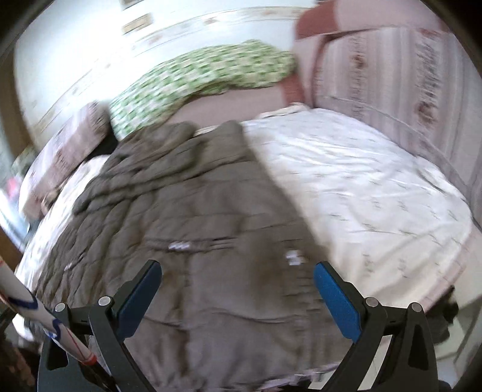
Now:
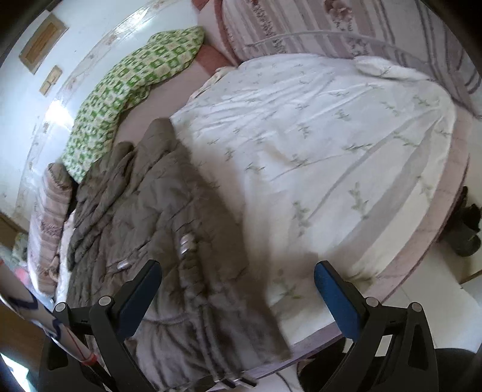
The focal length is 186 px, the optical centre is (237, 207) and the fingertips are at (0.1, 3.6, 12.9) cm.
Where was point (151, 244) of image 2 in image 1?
[240, 243]
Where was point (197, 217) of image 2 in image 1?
[302, 238]
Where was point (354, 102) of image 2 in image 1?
[412, 198]
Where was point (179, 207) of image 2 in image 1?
[278, 222]
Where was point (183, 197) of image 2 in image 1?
[283, 215]
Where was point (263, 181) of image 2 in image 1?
[344, 230]
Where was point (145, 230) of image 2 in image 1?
[228, 225]
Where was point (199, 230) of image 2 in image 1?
[306, 250]
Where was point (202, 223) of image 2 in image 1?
[307, 245]
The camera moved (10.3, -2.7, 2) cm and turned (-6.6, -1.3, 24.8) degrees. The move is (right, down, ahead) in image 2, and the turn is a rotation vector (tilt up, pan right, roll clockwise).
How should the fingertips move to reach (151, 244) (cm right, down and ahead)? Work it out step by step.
Match in image 1: (240, 243)
Lens distortion: too large to triangulate
Depth ≈ 16.5 cm
Right of the camera ≈ -8.4 cm
Down from the camera ≈ 3.6 cm
Offset = (right, down, depth) - fingertips = (-8.4, 3.6, 16.5) - (0.1, 3.6, 12.9) = (-8.5, 0.0, 3.6) cm
Would the fingertips close on that exact spot? no
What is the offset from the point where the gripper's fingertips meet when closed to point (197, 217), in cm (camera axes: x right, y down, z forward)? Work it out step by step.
Match in image 1: (302, 238)
Lens distortion: small
With the camera's turn undone = (302, 238) rotated by (6.6, 1.3, -24.8) degrees = (309, 186)
Disparity in x = 309 - 197 = 112 px
Pixels from centre = 309 - 237 = 72 px
Depth = (focal length * move right - pixels from centre * move ahead) / disparity = (186 * 10.3 - 72 * 2) / 112 = (1915.8 - 144) / 112 = 1771.8 / 112 = 15.8 cm
Right of the camera ≈ -3.6 cm
Down from the camera ≈ 0.8 cm
Offset = (right, down, depth) - fingertips = (-3.6, 0.8, 15.8) - (0.1, 3.6, 12.9) = (-3.7, -2.8, 2.9) cm
Would the fingertips close on that exact spot? no
